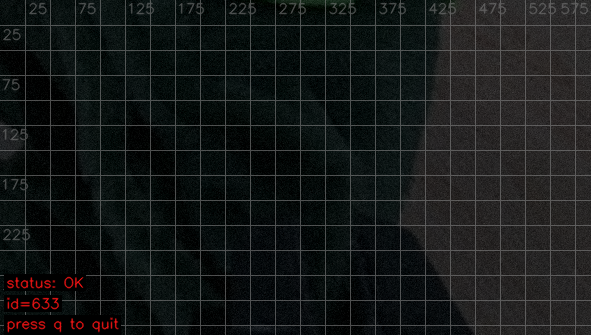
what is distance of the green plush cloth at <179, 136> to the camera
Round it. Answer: Along the camera's viewing axis, the green plush cloth at <179, 136> is 12 cm out.
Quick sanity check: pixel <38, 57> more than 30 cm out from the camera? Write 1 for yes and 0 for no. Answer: 0
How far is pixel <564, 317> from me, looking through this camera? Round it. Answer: The camera sees pixel <564, 317> at a depth of 22 cm.
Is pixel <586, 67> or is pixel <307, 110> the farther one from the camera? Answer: Checking pixel <586, 67> against pixel <307, 110>, the farther from the camera turns out to be pixel <586, 67>.
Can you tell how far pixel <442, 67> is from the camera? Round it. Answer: In this image, the depth of pixel <442, 67> is roughly 27 cm.
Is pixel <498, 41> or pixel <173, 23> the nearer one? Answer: Measured from the camera, the closer of pixel <498, 41> and pixel <173, 23> is pixel <173, 23>.
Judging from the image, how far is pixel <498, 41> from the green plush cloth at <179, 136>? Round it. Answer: distance from pixel <498, 41> to the green plush cloth at <179, 136> is roughly 19 cm
